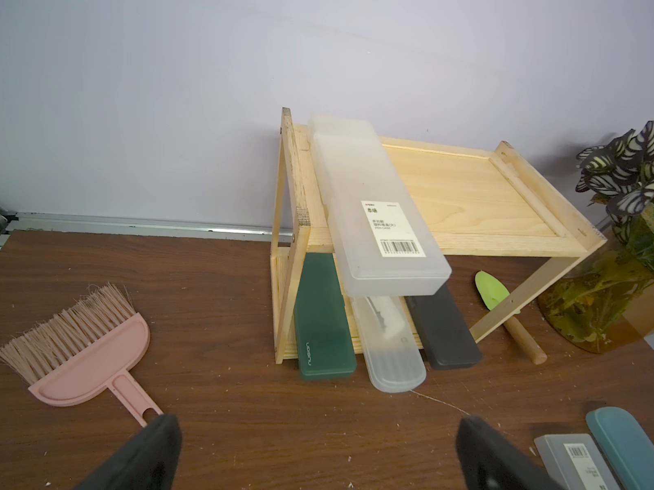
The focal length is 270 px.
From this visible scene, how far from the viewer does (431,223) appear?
0.882 feet

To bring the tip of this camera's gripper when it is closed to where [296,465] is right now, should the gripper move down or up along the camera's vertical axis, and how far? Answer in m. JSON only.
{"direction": "down", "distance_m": 0.174}

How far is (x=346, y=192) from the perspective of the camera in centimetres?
21.6

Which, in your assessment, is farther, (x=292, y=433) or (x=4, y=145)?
(x=4, y=145)

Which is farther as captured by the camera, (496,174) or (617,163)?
(617,163)

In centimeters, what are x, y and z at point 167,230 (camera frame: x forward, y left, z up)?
(47.1, 27.7, 2.2)

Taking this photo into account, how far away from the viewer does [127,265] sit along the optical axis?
409mm

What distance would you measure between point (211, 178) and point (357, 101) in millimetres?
256

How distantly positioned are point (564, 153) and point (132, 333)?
2.456ft

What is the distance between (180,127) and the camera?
39.4cm

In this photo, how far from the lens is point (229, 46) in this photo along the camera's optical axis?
0.340m

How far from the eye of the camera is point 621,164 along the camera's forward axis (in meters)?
0.424

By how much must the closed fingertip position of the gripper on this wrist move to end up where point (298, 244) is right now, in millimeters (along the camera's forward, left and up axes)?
(116, 19, 56)

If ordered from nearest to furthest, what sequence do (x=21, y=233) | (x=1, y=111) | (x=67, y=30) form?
(x=67, y=30)
(x=1, y=111)
(x=21, y=233)

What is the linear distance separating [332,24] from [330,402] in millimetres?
431

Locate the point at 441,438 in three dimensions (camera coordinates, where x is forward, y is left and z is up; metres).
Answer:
(0.343, -0.147, -0.233)

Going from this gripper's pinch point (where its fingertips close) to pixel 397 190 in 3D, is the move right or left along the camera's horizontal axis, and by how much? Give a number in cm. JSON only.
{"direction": "right", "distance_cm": 6.1}

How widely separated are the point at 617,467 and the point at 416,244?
1.562ft

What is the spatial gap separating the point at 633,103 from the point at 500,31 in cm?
29.3

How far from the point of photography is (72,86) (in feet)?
1.126

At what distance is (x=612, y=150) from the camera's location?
439 mm

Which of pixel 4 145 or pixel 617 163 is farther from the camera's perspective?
pixel 617 163

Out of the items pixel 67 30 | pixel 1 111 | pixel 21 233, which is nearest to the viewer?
pixel 67 30

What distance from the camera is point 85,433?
269mm

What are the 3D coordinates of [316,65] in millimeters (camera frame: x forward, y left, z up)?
(366, 14, 215)

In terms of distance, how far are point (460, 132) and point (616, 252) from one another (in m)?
0.306

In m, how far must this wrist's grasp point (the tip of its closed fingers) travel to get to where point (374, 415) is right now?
0.299
